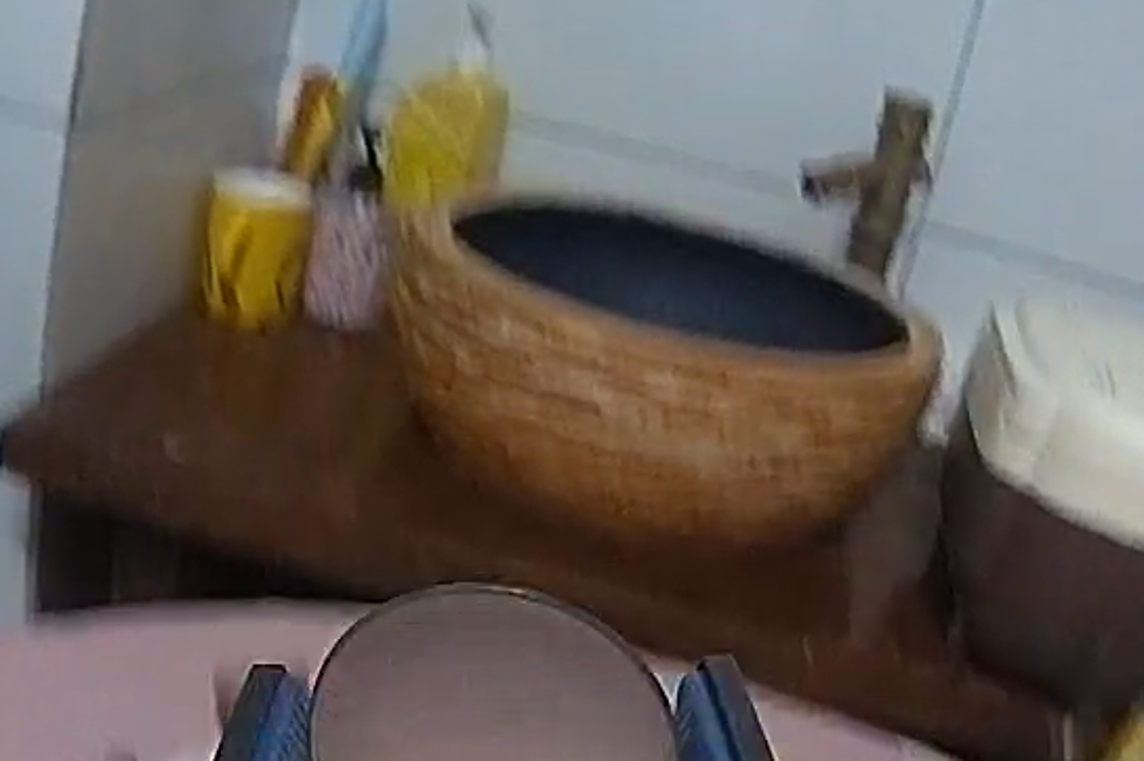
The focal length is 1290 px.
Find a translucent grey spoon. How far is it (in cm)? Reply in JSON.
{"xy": [497, 755], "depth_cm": 11.3}
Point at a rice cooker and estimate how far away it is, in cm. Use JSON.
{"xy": [1128, 547], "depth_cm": 64.6}
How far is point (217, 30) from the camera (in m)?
0.977
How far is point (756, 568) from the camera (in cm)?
80.5
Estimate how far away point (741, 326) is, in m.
1.005
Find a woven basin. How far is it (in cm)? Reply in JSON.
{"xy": [650, 375], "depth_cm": 72.9}
